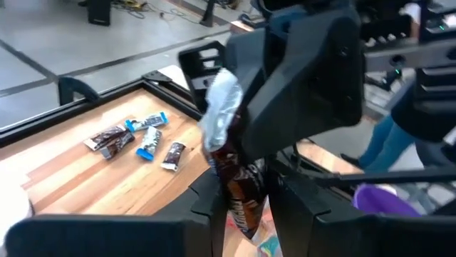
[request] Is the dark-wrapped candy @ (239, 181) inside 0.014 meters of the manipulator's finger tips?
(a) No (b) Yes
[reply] a
